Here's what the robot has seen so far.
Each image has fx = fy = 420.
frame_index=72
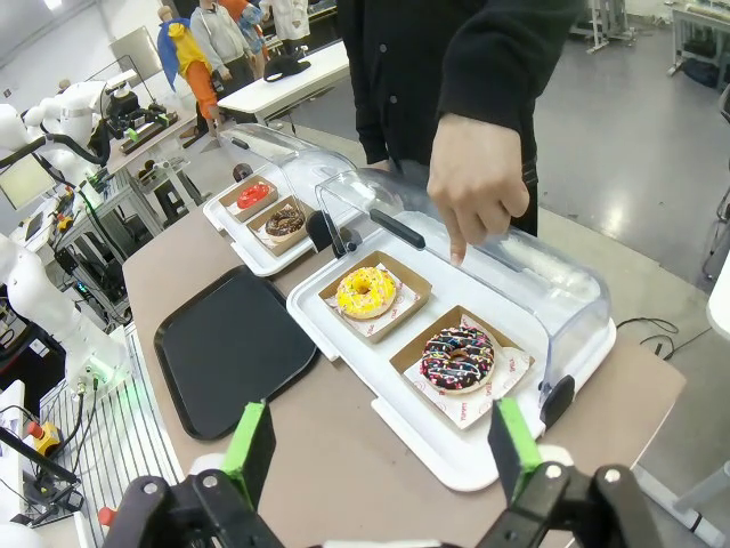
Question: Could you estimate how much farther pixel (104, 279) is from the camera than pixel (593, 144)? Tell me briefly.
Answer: 11.4 inches behind.

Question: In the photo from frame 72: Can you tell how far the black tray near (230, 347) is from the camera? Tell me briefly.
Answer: Somewhere near 26.5 inches.

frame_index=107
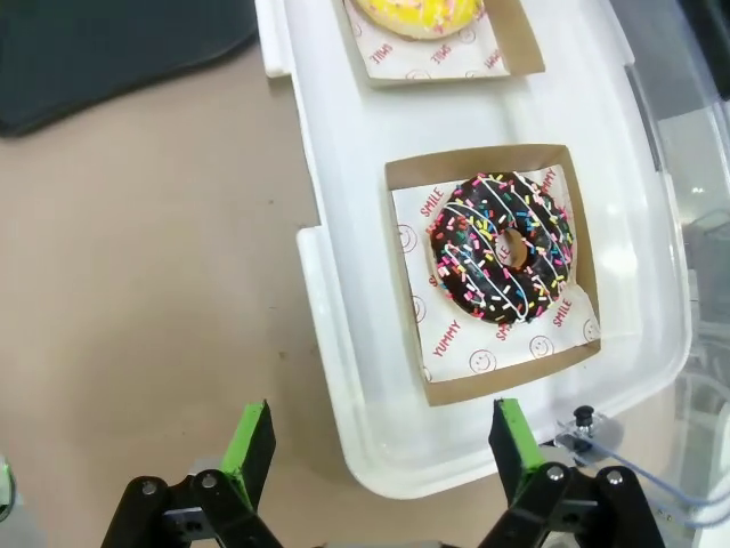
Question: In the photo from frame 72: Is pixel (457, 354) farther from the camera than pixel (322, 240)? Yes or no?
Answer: No

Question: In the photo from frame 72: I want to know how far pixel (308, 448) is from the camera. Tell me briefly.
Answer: Looks like 20.3 inches.

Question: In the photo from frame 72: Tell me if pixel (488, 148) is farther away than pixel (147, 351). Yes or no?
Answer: No

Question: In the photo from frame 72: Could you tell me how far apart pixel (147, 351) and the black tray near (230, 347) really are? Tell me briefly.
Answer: approx 8.3 inches

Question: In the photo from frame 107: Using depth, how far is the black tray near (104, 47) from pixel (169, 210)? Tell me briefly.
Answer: Somewhere around 5.5 inches.

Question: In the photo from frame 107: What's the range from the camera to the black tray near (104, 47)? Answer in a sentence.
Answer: It's about 8.6 inches away.

